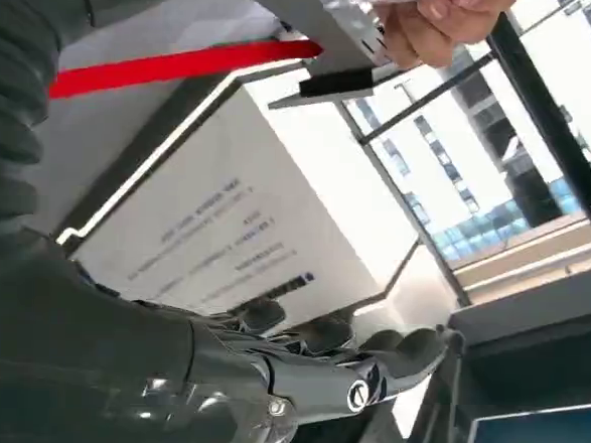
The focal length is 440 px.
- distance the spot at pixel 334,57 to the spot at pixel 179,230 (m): 2.58
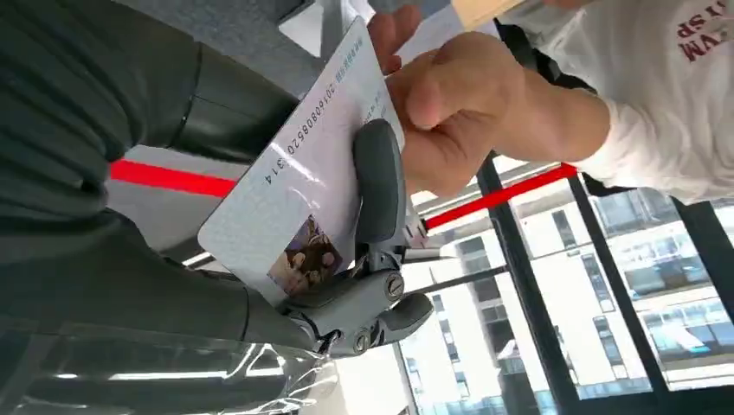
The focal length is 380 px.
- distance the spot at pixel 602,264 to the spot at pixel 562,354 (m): 0.70
